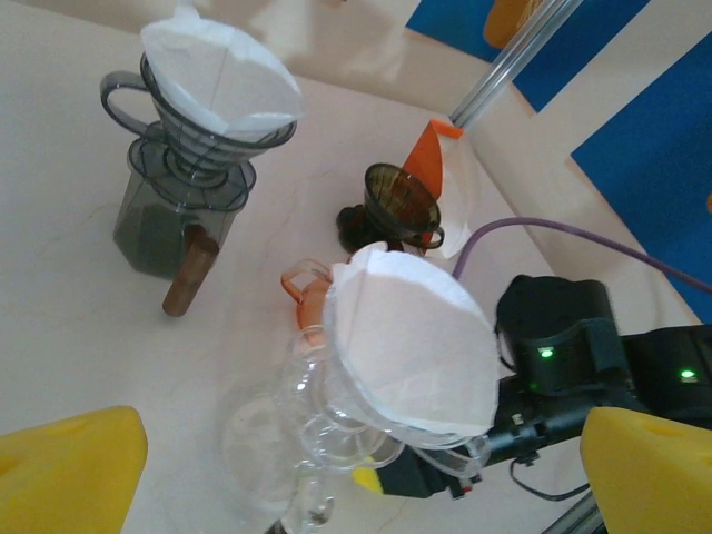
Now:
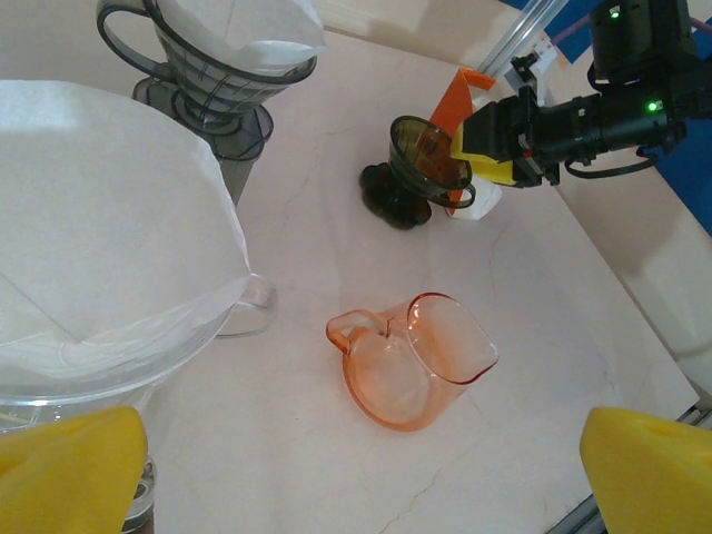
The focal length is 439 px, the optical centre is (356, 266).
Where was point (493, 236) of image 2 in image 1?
[462, 273]
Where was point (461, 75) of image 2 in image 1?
[431, 126]
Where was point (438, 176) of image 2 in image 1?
[410, 218]
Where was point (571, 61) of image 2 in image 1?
[536, 111]
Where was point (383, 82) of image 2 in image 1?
[361, 128]
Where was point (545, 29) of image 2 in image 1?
[514, 80]
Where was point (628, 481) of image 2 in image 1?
on the gripper
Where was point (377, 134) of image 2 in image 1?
[355, 176]
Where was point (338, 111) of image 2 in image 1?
[318, 156]
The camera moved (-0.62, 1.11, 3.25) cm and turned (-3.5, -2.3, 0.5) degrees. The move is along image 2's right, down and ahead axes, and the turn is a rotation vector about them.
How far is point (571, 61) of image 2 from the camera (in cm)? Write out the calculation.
Same point in image 1: (536, 111)
Lens distortion: small
With the camera's turn undone = (536, 111) rotated by (3.5, 2.3, -0.5) degrees = (560, 75)
Disparity in y = 75 - 61 = 14 px
Pixels from centre = 75 - 266 = -191 px
Depth = (focal length · move down - pixels from centre · move ahead) / disparity = (439 · 1.11 - (-191) · 3.25) / 14 = (487.29 - (-620.75)) / 14 = 1108.04 / 14 = 79.1 cm
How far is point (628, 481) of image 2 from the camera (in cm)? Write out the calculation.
Same point in image 1: it moves with the camera, so can't triangulate
Estimated depth ≈ 7.9 cm
